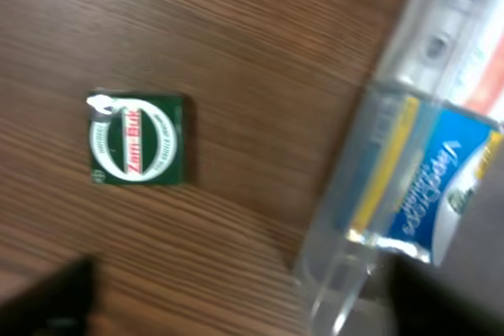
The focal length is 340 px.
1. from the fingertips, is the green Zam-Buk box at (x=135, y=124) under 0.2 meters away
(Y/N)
Y
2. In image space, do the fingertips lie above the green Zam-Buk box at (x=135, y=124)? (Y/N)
N
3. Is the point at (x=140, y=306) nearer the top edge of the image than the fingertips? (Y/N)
N
